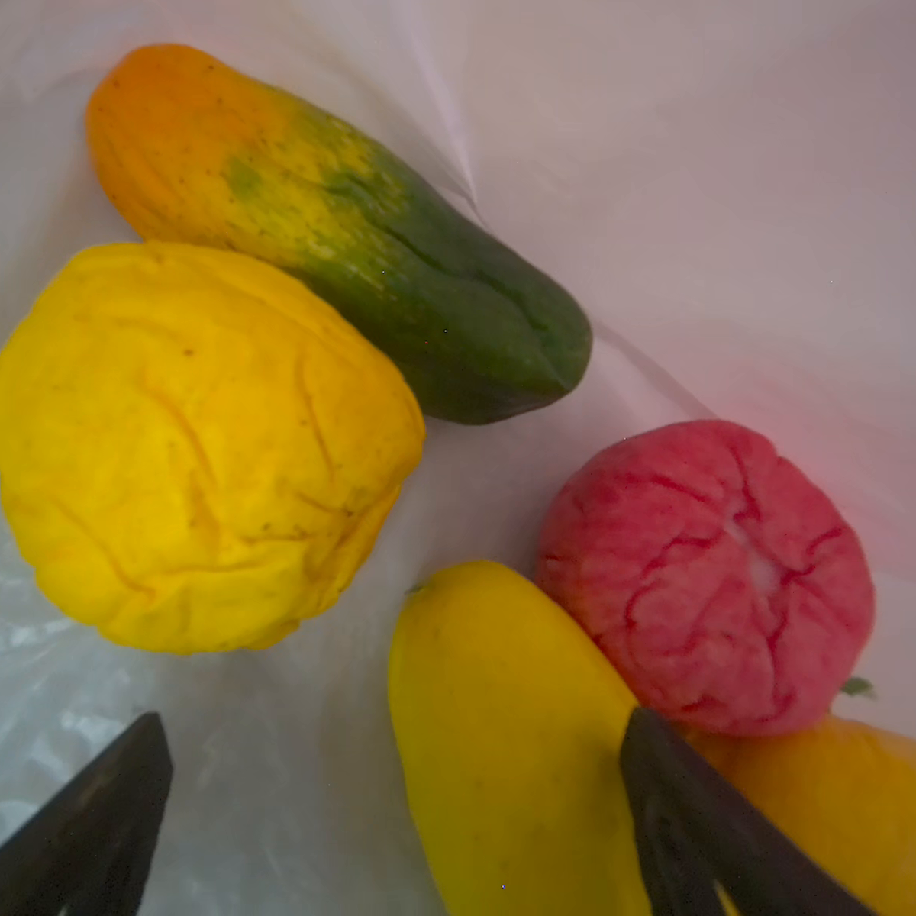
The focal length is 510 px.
To bring the orange-green fruit at [227, 166] to the red fruit at [704, 567], is the motion to the right or to the left in the image?
Right
Gripper fingertips to the yellow fruit at [206, 427], straight line: at most 10 cm?
Yes
With respect to the camera, is the yellow fruit at [206, 427] moved farther or closer when it's brought to the red fruit at [704, 567]?
Farther
